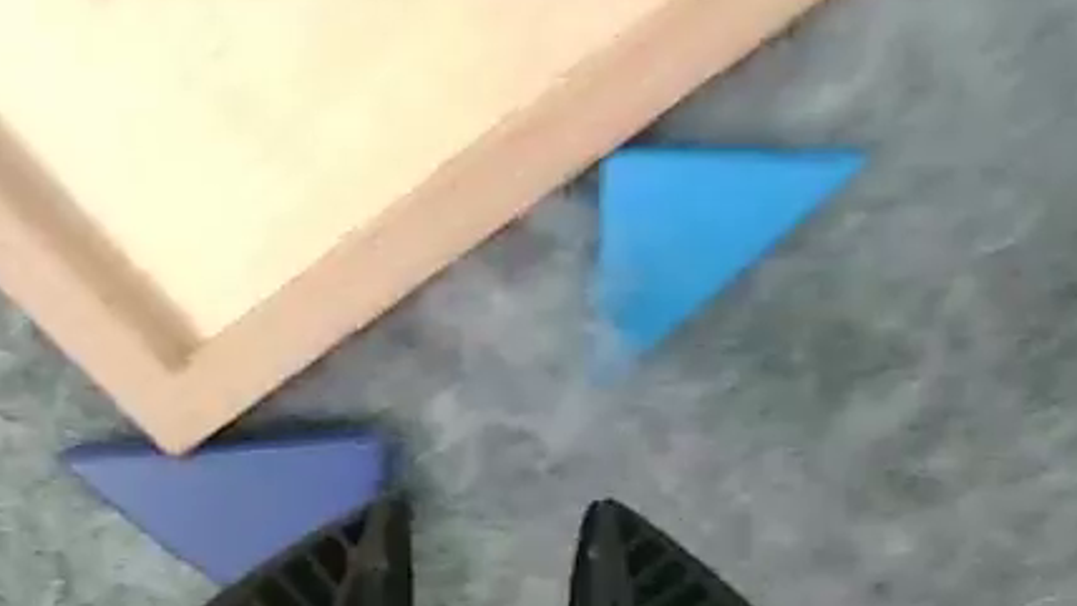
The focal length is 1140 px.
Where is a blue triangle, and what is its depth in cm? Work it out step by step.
Location: (690, 227)
Edge pixels: (654, 146), (750, 265)
Apparent size = √((750 − 654)² + (265 − 146)²) = 153 px
True size ≈ 2.1 cm
Distance = focal length × true size / apparent size = 1140 × 2.1 / 153 = 15.6 cm
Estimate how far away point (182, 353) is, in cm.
16.5
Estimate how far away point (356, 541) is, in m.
0.12
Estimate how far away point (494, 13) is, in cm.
14.9
